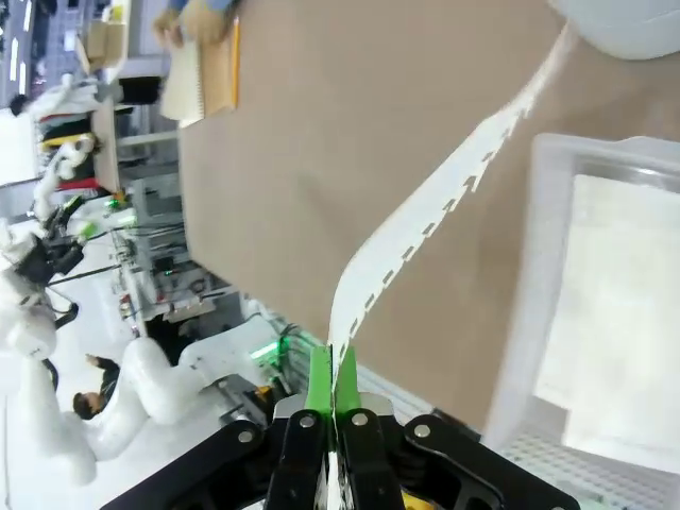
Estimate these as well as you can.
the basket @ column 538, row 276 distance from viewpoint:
26.1 cm.
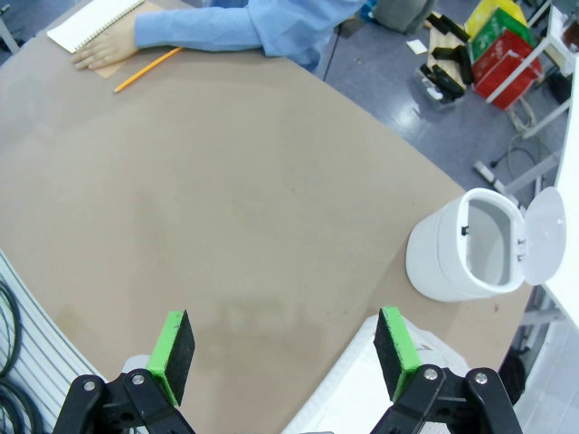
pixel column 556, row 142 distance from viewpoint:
191.4 cm.
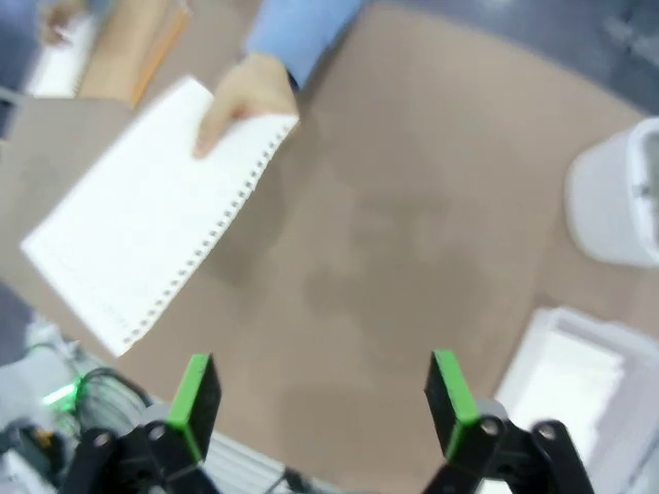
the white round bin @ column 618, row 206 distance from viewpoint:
25.0 cm.
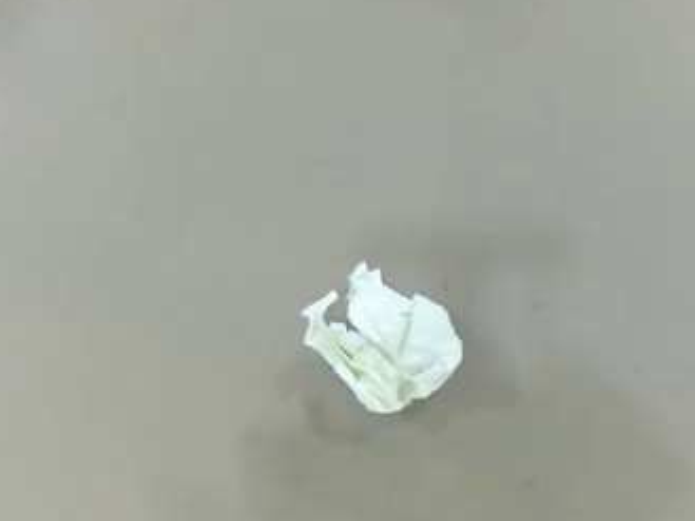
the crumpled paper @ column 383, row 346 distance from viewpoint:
28.1 cm.
